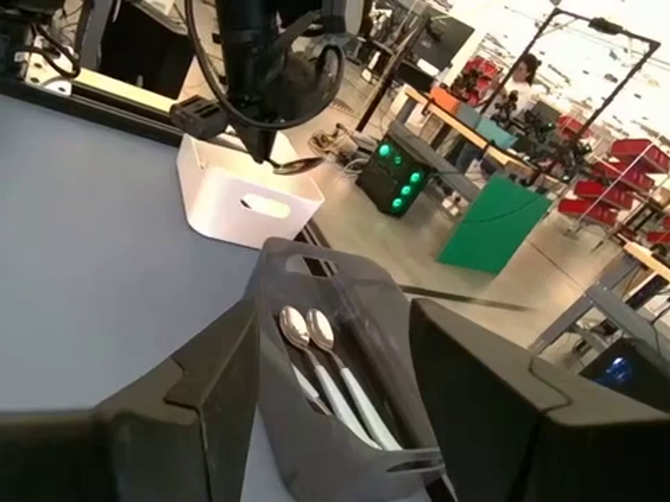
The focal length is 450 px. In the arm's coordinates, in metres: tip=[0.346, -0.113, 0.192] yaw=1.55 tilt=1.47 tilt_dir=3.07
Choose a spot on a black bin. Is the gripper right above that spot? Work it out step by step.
Black bin: pixel (380, 377)
Spot straight below the gripper: below the picture
Gap right in the picture ≈ 0.173 m
Gap up in the picture ≈ 0.231 m
Picture right, in the arm's axes = (cos(yaw), sin(yaw)) = (cos(1.55), sin(1.55)) = (0.021, 1.000)
Picture up, in the arm's axes = (-sin(yaw), cos(yaw)) = (-1.000, 0.021)
Move = gap right × picture right + gap up × picture up = 0.173 × (0.021, 1.000) + 0.231 × (-1.000, 0.021) = (-0.227, 0.178) m
New position = tip + move = (0.346, -0.113) + (-0.227, 0.178) = (0.119, 0.065) m
Distance to move = √((-0.227)² + 0.178²) = 0.288 m
Lined up (within 0.02 m)? 0.288 ≥ 0.02, so no
